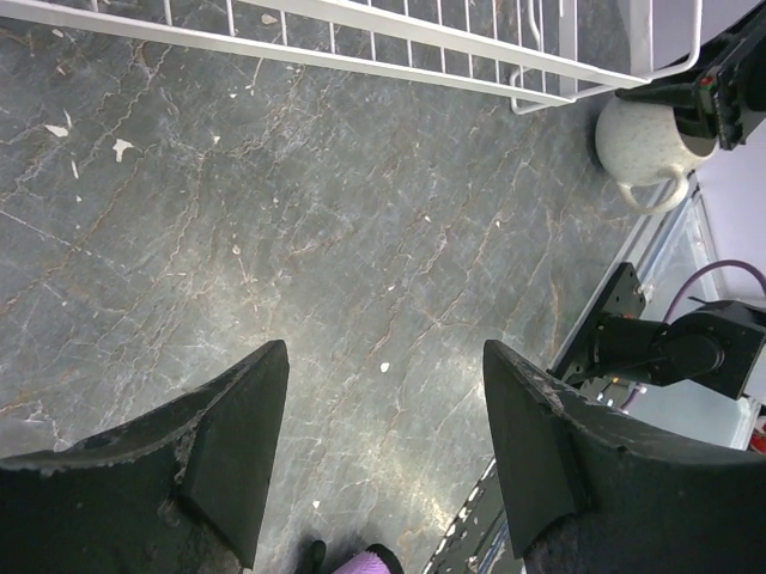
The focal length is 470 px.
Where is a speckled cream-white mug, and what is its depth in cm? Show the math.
Location: (640, 141)
Edge pixels: (599, 117), (687, 185)
Apparent size = sqrt((687 - 599)**2 + (185 - 117)**2) = 111 px
Actual size ~ 10.3 cm
Depth = focal length * actual size / apparent size = 470 * 10.3 / 111 = 43.6 cm
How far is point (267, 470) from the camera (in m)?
0.123
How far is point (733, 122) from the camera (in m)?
0.368
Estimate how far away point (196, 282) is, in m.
0.245
